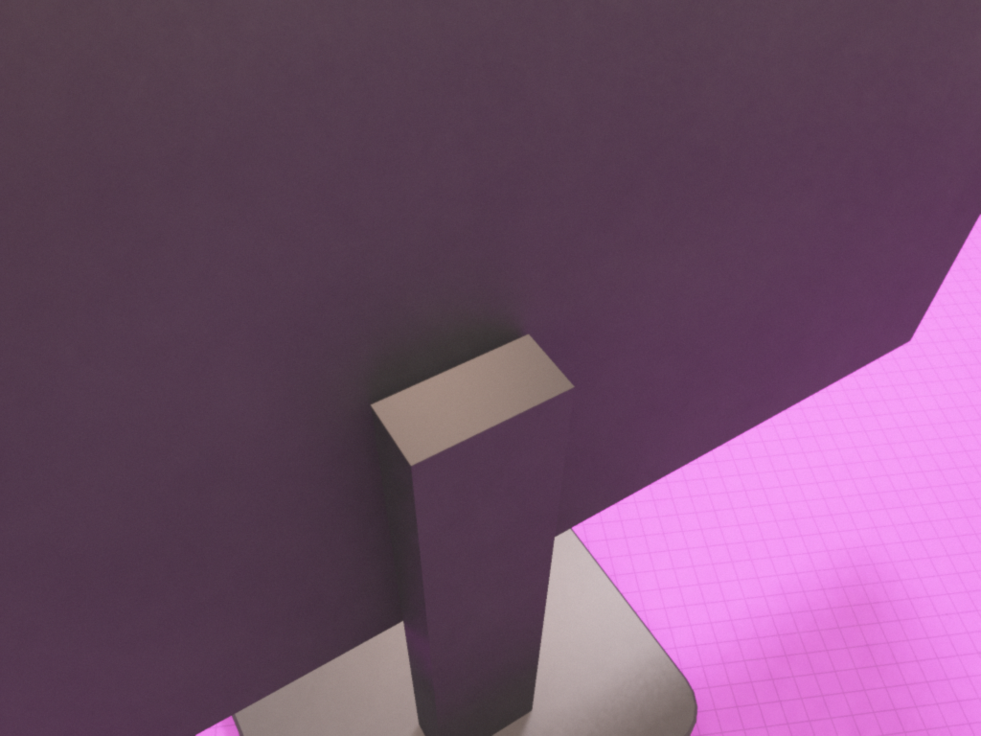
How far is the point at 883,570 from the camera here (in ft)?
1.742

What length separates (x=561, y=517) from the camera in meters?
0.384

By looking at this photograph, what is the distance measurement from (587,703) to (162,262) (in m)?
0.367

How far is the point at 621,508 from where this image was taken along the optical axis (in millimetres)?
558

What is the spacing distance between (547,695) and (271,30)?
0.395m

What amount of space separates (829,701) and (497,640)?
8.87 inches

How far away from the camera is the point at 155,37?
15.4 cm

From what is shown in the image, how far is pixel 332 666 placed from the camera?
18.83 inches

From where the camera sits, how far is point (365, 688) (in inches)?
18.53

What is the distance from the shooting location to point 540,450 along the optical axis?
0.902 feet

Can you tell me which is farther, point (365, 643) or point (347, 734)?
point (365, 643)

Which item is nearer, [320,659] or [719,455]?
[320,659]

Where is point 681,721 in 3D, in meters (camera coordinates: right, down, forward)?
(0.101, 0.187, 0.461)

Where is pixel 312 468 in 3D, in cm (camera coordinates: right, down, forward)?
(-5.3, 3.0, 26.2)

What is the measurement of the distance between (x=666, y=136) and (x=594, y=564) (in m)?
0.329

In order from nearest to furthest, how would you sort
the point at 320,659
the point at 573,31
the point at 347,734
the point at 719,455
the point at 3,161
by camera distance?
the point at 3,161 < the point at 573,31 < the point at 320,659 < the point at 347,734 < the point at 719,455

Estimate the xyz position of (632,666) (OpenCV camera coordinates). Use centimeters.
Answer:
(7.8, 16.4, 48.0)

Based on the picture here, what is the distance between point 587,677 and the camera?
476 mm

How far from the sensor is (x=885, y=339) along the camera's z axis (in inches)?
17.87

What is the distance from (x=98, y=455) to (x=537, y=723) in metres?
0.321

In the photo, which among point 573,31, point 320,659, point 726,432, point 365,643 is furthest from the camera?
point 365,643

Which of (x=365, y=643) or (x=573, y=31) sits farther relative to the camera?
(x=365, y=643)

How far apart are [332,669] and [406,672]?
0.040 m
